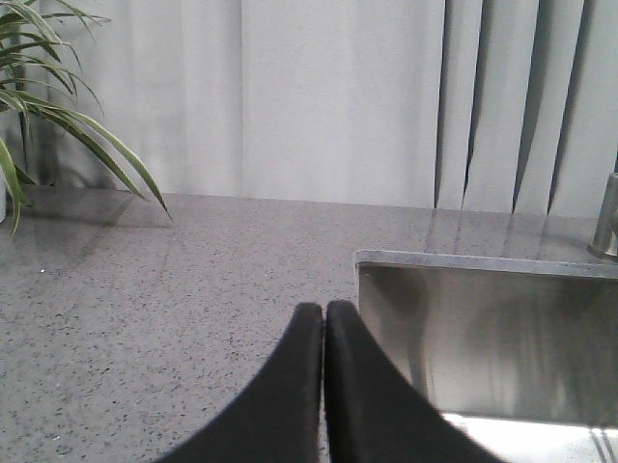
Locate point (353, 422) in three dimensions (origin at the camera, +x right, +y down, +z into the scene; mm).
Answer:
(8, 30, 69)

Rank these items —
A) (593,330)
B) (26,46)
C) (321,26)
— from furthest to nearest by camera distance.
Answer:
(321,26), (26,46), (593,330)

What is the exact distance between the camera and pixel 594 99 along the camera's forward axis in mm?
625

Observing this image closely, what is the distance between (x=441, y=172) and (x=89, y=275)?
0.473 meters

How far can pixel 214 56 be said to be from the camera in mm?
642

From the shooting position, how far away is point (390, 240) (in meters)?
0.562

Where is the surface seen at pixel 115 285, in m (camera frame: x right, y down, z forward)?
(-0.161, 0.066, 0.425)

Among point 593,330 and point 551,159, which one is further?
point 551,159

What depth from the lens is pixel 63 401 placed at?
0.283 meters

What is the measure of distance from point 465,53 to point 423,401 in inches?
24.73

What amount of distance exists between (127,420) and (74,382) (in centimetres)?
5.3

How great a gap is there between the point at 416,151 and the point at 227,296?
375 mm

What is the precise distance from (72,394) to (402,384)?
27.2 centimetres

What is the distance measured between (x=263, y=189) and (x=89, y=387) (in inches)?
16.97

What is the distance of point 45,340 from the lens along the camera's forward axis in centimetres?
34.0

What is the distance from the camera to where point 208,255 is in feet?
1.629

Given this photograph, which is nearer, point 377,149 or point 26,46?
point 26,46

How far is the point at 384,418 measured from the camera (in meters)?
0.070

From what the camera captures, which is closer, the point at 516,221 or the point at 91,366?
the point at 91,366

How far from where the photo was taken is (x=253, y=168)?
2.253 ft

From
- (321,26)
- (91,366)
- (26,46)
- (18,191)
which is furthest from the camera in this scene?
(321,26)

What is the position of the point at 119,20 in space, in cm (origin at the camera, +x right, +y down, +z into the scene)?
(-24.3, -25.9, 65.6)

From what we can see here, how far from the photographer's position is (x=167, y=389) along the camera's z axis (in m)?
0.298
